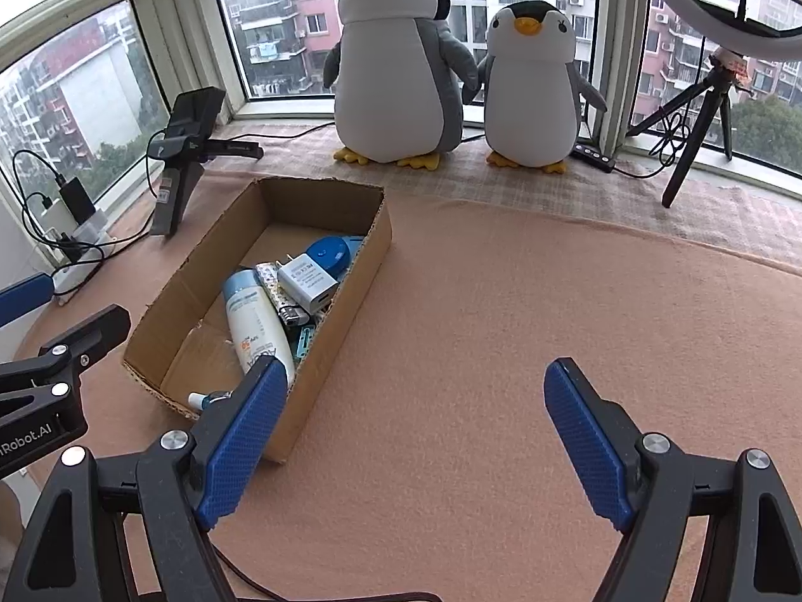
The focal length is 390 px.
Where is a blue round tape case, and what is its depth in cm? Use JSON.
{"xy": [333, 253], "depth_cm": 37.6}
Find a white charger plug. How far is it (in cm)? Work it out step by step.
Position in the image: (308, 281)
Edges: (292, 297), (320, 266)
Size in the image = sqrt((320 - 292)**2 + (297 - 266)**2) = 42 px
Physical size ~ 3.7 cm
Distance = focal length * physical size / size in the image = 390 * 3.7 / 42 = 34.4 cm
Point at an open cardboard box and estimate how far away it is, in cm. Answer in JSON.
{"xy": [349, 285], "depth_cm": 31.4}
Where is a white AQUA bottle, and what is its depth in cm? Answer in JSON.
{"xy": [254, 323], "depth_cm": 31.6}
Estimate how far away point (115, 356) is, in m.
0.338
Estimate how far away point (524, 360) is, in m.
0.309
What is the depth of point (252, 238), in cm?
42.5
